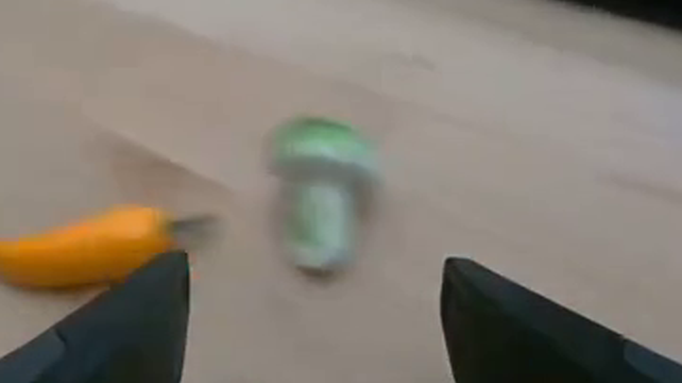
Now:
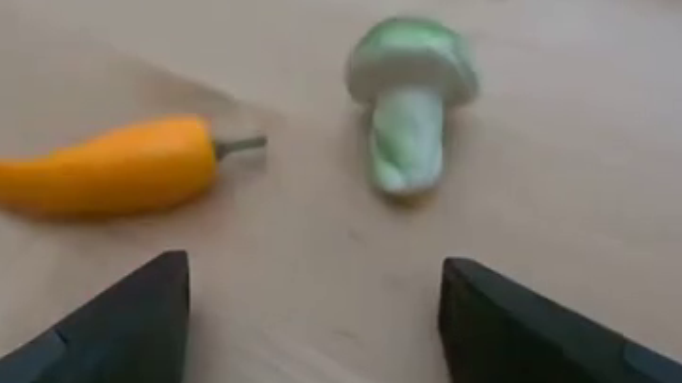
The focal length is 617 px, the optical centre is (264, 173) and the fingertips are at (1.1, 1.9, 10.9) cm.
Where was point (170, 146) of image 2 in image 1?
[134, 231]
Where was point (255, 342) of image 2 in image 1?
out of view
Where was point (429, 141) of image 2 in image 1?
[338, 227]
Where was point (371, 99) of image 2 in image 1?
[294, 184]
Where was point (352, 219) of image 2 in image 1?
[277, 288]
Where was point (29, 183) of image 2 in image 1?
[22, 265]
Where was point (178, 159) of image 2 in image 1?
[140, 241]
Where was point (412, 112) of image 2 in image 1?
[324, 202]
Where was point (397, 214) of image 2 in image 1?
[313, 284]
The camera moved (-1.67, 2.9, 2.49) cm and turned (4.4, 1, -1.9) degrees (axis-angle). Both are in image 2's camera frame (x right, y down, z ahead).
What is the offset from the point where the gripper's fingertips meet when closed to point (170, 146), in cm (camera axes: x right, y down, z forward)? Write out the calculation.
In image 1: (134, 231)
Lens distortion: small
Without the rotation = (134, 231) rotated by (-4.4, -1, 1.9) degrees = (119, 275)
Parallax in y = 275 - 146 = 129 px
Pixels from centre = 275 - 173 = 102 px
Depth = (focal length × move down - pixels from centre × move ahead) / parallax = (617 × 2.9 - 102 × 2.49) / 129 = (1789.3 - 253.98) / 129 = 1535.32 / 129 = 11.9 cm
Right of the camera = (x - centre x) × depth / focal length = (170 - 264) × 11.9 / 617 = -1.8 cm
Down from the camera = (y - centre y) × depth / focal length = (146 - 173) × 11.9 / 617 = -0.5 cm
From the fingertips = (right, down, depth) - fingertips = (-1.8, -0.5, 11.9) - (1.1, 1.9, 10.9) = (-2.9, -2.4, 1.0) cm
Between the fingers? no
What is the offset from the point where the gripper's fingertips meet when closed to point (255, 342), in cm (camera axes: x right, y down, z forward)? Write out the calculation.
In image 1: out of view, so can't triangulate
Estimated depth ≈ 10.1 cm
Right of the camera = (x - centre x) × depth / focal length = (255 - 264) × 10.1 / 617 = -0.1 cm
Down from the camera = (y - centre y) × depth / focal length = (342 - 173) × 10.1 / 617 = 2.8 cm
From the fingertips = (right, down, depth) - fingertips = (-0.1, 2.8, 10.1) - (1.1, 1.9, 10.9) = (-1.2, 0.9, -0.8) cm
Between the fingers? yes
